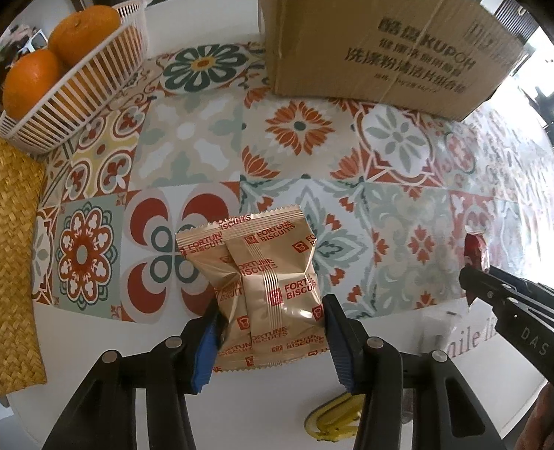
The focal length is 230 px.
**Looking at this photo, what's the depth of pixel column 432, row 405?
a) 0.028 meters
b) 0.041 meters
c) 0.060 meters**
b

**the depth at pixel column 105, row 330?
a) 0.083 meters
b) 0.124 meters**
b

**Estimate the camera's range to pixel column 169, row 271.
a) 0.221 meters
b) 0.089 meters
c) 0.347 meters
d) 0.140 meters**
d

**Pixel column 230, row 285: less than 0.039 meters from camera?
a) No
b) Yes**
a

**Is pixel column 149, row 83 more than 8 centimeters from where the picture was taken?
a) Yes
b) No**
a

